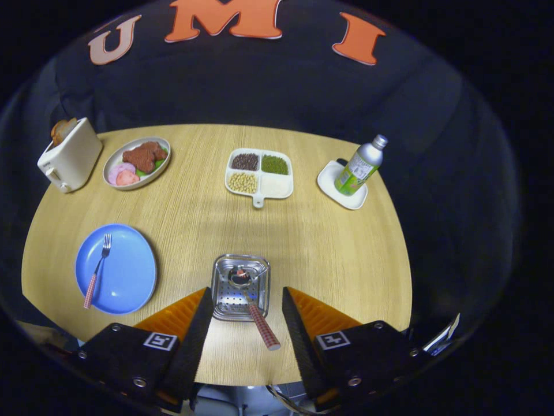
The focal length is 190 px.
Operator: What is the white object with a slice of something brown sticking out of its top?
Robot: A toaster
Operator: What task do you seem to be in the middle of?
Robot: Handling food and tableware
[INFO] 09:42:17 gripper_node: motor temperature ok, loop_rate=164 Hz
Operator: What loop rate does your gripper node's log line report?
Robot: The log line reports a loop rate of 164 Hz.
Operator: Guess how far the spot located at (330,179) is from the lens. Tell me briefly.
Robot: 46.4 centimetres.
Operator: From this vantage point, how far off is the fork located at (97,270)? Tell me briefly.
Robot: About 22.0 centimetres from the camera.
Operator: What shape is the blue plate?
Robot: The blue plate is round.
